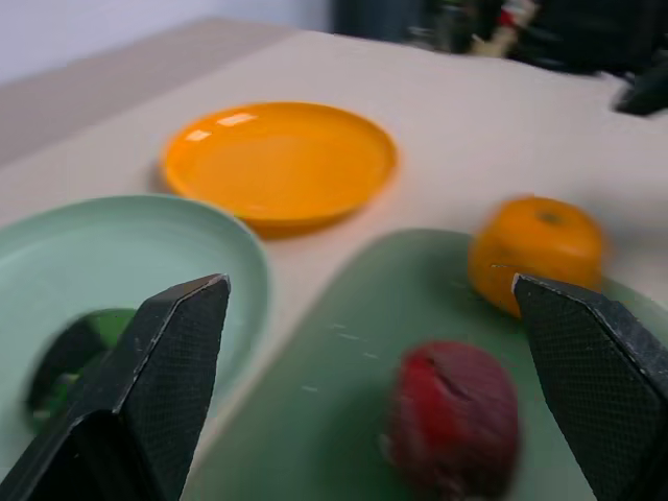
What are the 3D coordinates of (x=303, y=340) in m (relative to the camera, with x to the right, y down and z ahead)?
(-0.017, 0.048, 0.222)

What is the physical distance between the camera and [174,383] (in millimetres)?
70

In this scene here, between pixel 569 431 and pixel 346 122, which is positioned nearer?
pixel 569 431

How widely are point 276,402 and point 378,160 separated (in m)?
0.232

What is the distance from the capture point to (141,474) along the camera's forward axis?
0.060 metres

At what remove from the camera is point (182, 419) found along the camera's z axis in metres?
0.072

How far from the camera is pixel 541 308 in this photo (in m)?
0.090

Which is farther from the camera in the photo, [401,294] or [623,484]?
[401,294]

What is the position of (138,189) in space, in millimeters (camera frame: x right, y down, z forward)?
(-158, -51, 329)

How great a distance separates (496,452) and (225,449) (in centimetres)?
11.1

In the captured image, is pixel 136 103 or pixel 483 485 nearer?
pixel 483 485

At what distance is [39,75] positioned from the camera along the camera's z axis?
0.519 metres

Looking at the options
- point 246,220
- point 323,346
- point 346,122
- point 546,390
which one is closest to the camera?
point 546,390

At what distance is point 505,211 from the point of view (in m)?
0.226

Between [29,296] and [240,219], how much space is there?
132 millimetres

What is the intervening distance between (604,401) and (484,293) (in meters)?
0.164

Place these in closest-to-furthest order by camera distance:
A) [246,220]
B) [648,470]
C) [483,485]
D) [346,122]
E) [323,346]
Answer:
[648,470] → [483,485] → [323,346] → [246,220] → [346,122]

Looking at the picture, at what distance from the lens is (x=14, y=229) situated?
0.249m

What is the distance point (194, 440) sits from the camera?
77 millimetres

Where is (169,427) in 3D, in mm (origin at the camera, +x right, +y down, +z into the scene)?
(-27, 29, 67)

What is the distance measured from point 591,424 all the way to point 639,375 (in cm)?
1.7

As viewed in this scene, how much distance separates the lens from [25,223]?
0.831 ft

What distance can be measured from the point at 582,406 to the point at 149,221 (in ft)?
0.898
